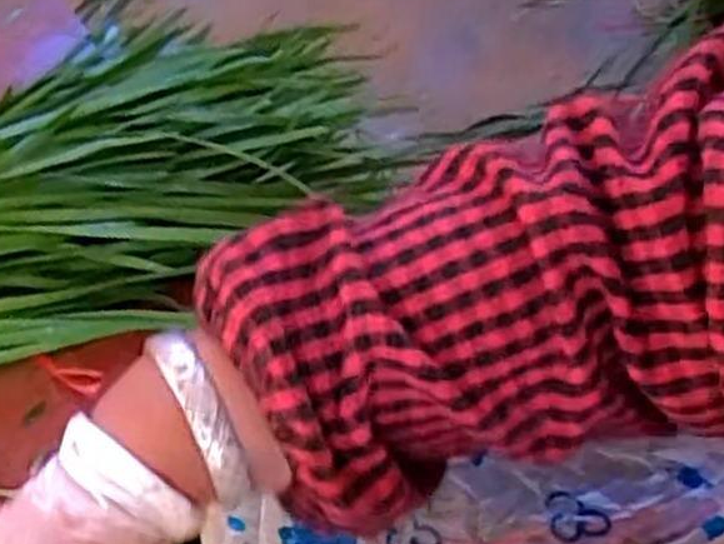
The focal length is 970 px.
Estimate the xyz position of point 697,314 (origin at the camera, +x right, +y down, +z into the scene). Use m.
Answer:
(0.101, 0.013, 0.298)

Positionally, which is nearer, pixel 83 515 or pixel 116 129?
pixel 83 515

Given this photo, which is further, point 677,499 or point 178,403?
point 677,499

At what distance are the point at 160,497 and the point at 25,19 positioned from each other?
716 millimetres

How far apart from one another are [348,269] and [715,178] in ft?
0.358

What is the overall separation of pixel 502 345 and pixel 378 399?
0.142 ft

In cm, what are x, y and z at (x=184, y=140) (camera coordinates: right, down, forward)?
(-12.2, -8.9, 66.8)

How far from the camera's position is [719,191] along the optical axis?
27.8cm

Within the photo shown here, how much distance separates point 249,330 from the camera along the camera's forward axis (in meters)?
0.291

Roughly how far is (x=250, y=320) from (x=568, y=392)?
0.111 metres

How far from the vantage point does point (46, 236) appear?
24.15 inches

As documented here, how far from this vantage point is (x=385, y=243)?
31.8 cm

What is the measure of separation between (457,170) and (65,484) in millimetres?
165

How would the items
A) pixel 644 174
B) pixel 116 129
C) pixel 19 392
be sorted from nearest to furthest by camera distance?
pixel 644 174
pixel 19 392
pixel 116 129

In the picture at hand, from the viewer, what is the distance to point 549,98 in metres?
1.327

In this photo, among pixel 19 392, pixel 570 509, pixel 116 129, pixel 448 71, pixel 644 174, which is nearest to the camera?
pixel 644 174

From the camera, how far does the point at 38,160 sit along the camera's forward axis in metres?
0.651

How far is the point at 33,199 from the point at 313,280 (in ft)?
1.200

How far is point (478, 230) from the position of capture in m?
0.316

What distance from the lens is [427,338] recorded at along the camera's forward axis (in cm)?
30.7

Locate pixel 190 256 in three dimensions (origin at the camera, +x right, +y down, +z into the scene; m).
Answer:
(-0.114, -0.010, 0.647)

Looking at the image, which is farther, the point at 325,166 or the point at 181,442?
the point at 325,166

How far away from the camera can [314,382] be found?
304 millimetres
